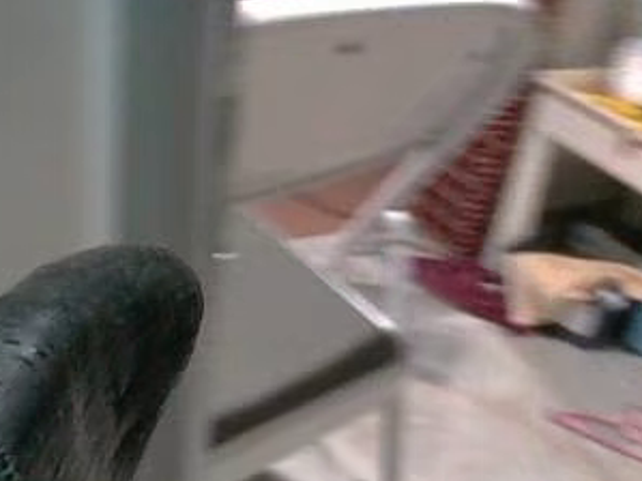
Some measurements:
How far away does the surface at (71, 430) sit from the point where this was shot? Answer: The distance from the camera to the surface at (71, 430) is 2.8 inches.
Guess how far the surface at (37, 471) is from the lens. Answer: Looking through the camera, the surface at (37, 471) is about 2.6 inches away.
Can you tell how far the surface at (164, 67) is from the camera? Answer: The estimated depth of the surface at (164, 67) from the camera is 10.7 inches.
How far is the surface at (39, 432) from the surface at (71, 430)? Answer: distance from the surface at (39, 432) to the surface at (71, 430) is roughly 0.2 inches
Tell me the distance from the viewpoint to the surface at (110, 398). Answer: The surface at (110, 398) has a depth from the camera of 3.1 inches.
